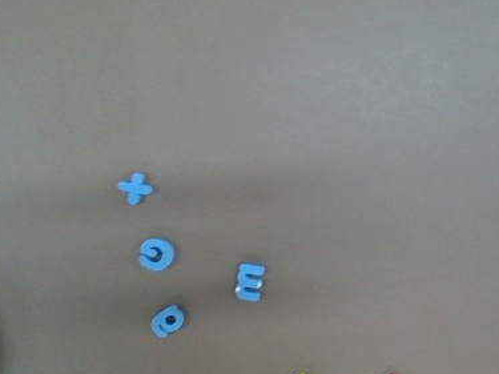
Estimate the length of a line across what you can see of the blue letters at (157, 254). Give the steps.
Physical size ≈ 3.4 cm
Edges: (140, 254), (174, 254)
Size in pixels = 174 - 140 = 34 px
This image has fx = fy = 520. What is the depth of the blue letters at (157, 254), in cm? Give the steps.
Depth = focal length × physical size / size in pixels = 520 × 3.4 / 34 = 52.0 cm
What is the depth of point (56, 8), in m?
0.448
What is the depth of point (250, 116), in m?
0.474
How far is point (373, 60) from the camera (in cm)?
46.2
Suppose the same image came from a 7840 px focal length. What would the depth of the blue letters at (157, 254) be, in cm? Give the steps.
Depth = focal length × physical size / size in pixels = 7840 × 3.4 / 34 = 784.0 cm
